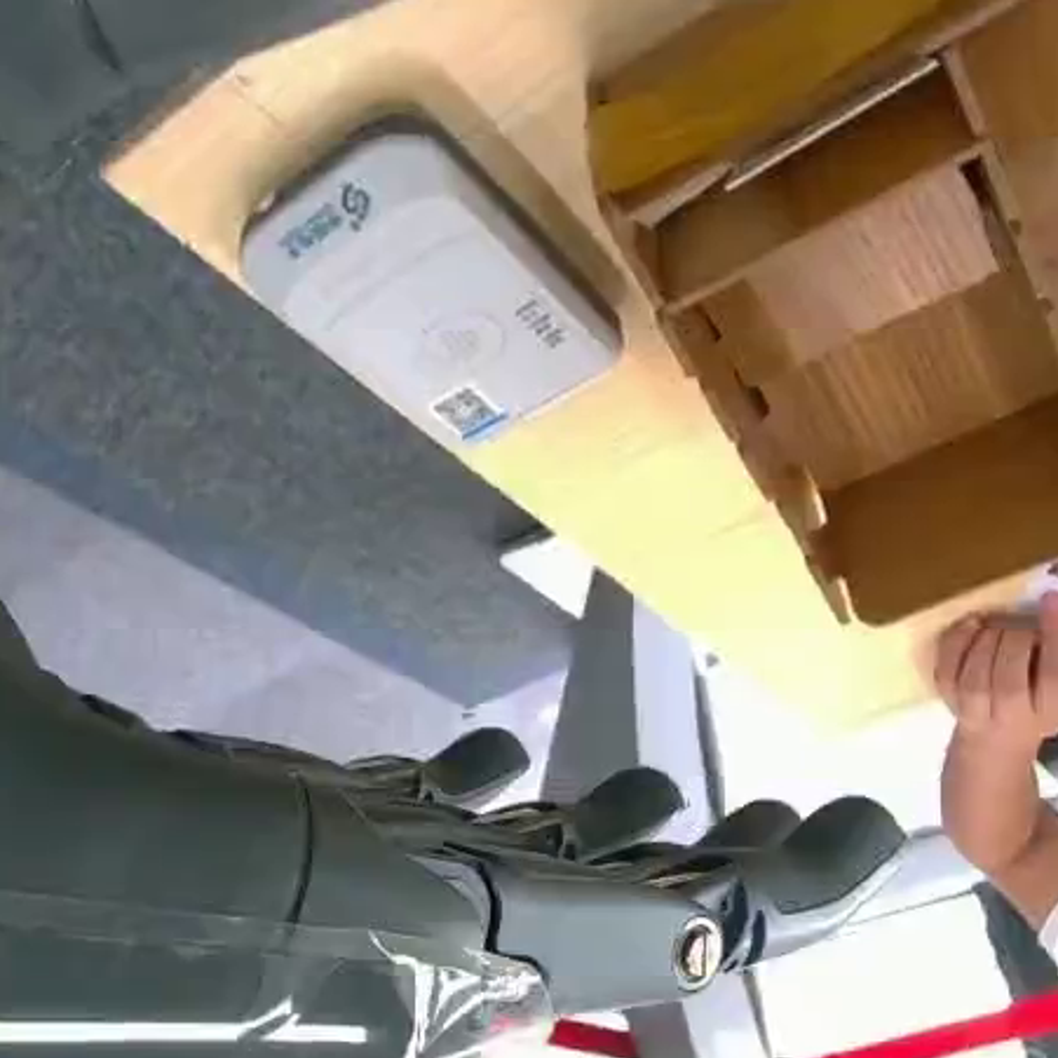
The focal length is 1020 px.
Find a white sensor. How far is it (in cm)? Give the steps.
Location: (430, 289)
Endpoints: (310, 175), (542, 407)
Size in pixels = sqrt((542 - 310)^2 + (407 - 175)^2) = 328 px
True size: about 12.0 cm
Distance = focal length * true size / size in pixels = 1020 * 12.0 / 328 = 37.3 cm
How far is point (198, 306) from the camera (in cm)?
135.2
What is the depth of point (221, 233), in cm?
35.2
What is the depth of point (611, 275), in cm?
38.7
